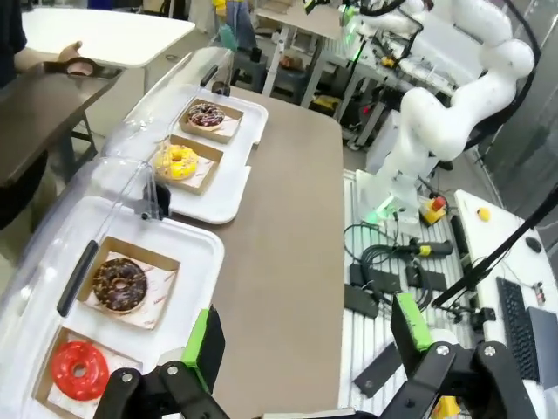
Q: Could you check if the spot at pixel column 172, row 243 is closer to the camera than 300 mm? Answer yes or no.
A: no
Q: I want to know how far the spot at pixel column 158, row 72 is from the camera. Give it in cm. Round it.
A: Estimated at 246 cm.
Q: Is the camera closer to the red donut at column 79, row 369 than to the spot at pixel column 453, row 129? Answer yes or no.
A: yes
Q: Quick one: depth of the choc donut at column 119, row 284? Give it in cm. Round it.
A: Roughly 45 cm.
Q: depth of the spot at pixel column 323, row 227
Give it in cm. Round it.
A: The camera is 69 cm from the spot at pixel column 323, row 227.
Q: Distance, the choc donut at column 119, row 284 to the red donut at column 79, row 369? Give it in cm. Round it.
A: approx 15 cm
